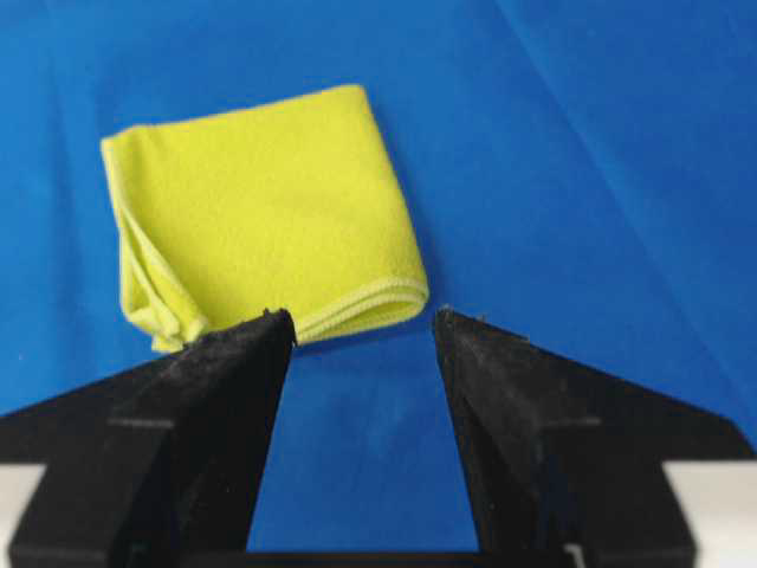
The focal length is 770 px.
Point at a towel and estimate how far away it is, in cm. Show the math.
Pixel: (260, 207)
Opposite edges: (119, 254), (405, 199)
Span in pixels = sqrt((405 - 119)^2 + (254 - 199)^2) = 291 px
Physical span ≈ 13.8 cm
Depth = focal length * physical span / span in pixels = 770 * 13.8 / 291 = 36.5 cm
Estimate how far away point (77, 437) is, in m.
0.083
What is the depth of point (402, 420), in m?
0.325
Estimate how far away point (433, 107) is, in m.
0.423
